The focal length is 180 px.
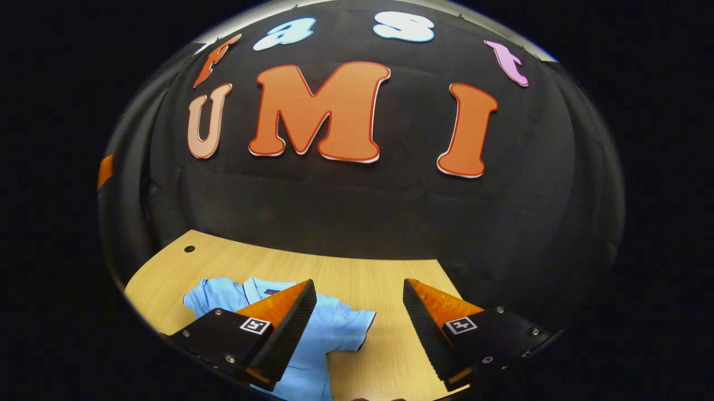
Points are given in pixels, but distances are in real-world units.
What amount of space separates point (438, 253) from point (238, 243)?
2.424ft

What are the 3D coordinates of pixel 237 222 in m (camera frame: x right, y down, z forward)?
(-0.431, 0.070, 0.535)

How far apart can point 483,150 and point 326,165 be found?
45.2cm

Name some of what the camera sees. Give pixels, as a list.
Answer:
- collar (272,291)

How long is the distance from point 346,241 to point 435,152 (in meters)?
0.405

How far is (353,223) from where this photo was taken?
532 mm

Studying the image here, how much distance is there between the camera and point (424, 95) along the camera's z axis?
1.158 ft

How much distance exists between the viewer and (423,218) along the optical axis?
1.703 feet

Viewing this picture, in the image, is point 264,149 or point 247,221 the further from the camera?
point 247,221

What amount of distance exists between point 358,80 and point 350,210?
0.410 metres

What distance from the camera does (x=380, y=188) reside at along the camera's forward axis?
47.9 centimetres

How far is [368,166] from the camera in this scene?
0.451 meters

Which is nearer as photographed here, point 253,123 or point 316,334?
point 316,334

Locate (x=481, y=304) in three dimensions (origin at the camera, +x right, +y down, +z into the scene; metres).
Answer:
(0.527, 0.487, 0.514)

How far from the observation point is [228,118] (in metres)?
0.388

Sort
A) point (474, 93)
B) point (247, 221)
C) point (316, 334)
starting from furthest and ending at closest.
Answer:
point (247, 221) > point (474, 93) > point (316, 334)

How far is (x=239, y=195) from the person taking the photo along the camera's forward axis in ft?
1.620

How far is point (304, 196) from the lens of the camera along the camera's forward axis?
495mm
